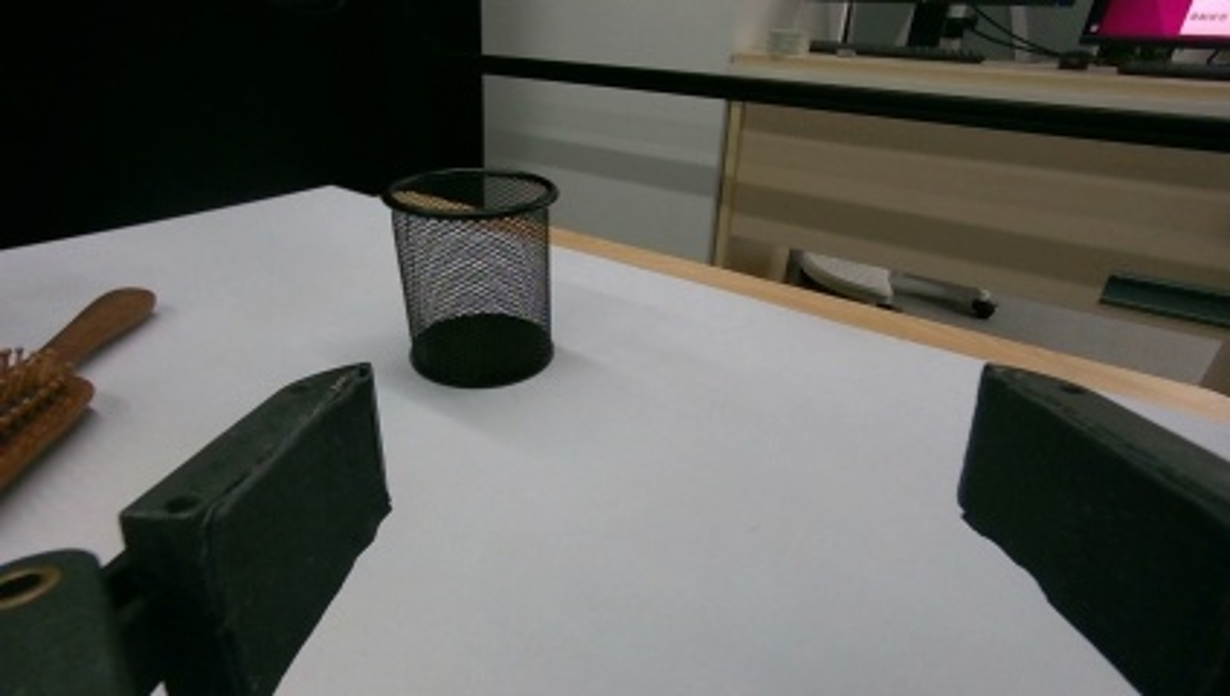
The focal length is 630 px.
Compute the depth of the cup at (474,274) in camera coordinates. Answer in a sentence. In this image, the depth of the cup at (474,274) is roughly 30.7 centimeters.
Compute the depth of the brush at (68,372) in camera coordinates. Answer in a sentence. In this image, the depth of the brush at (68,372) is roughly 29.5 centimeters.
How distant is the cup at (474,274) from the brush at (68,372)? Answer in a sentence. The direct distance between the brush at (68,372) and the cup at (474,274) works out to 19.6 centimeters.
